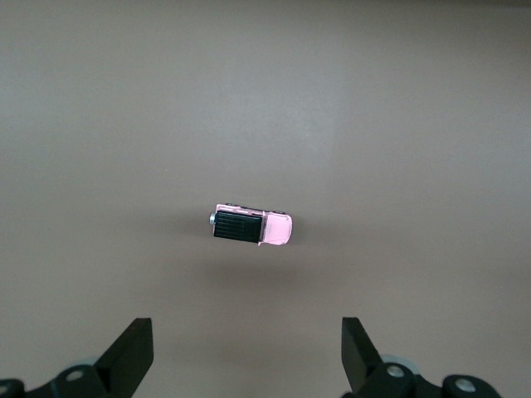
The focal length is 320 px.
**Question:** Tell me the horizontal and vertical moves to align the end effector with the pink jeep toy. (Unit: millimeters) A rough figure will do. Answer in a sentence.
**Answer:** 35 mm to the left and 1 mm up should do it.

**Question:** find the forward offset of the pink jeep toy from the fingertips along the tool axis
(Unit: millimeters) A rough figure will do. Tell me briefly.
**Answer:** Close to 330 mm.

